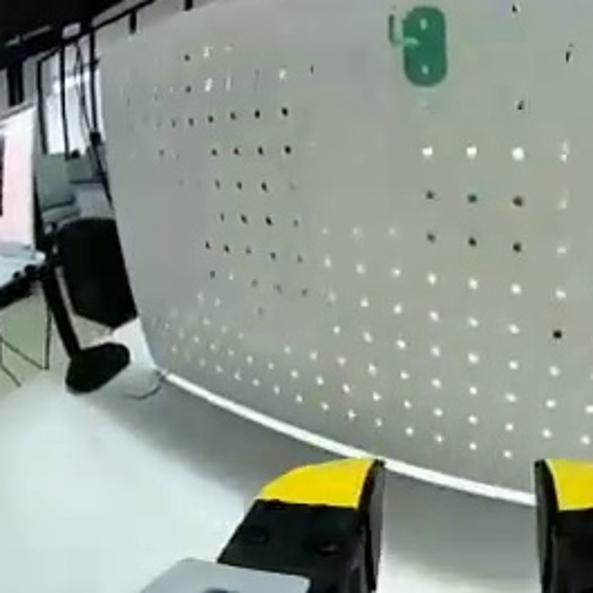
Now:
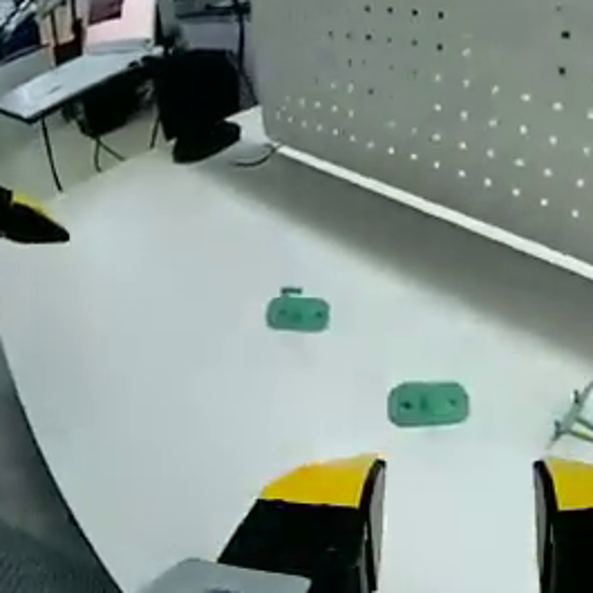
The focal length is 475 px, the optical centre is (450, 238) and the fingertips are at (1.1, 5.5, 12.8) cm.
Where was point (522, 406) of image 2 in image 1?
out of view
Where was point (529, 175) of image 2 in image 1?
[417, 387]
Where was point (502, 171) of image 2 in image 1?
[388, 385]
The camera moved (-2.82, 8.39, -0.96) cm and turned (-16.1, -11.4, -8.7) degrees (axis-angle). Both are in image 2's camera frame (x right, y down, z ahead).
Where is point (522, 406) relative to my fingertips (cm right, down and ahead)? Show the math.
In image 1: out of view, so can't triangulate
Depth ≈ 25.9 cm
Right of the camera ≈ 4.1 cm
Down from the camera ≈ 9.6 cm
Offset = (right, down, depth) - fingertips = (4.1, 9.6, 25.9) - (1.1, 5.5, 12.8) = (3.0, 4.1, 13.1) cm
Between the fingers? no
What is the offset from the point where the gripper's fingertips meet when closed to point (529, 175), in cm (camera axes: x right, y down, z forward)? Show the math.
In image 1: (417, 387)
Lens distortion: too large to triangulate
Depth ≈ 35.6 cm
Right of the camera = (x - centre x) * depth / focal length = (529 - 450) * 35.6 / 475 = 5.9 cm
Down from the camera = (y - centre y) * depth / focal length = (175 - 238) * 35.6 / 475 = -4.7 cm
Offset = (right, down, depth) - fingertips = (5.9, -4.7, 35.6) - (1.1, 5.5, 12.8) = (4.8, -10.2, 22.8) cm
Between the fingers? no
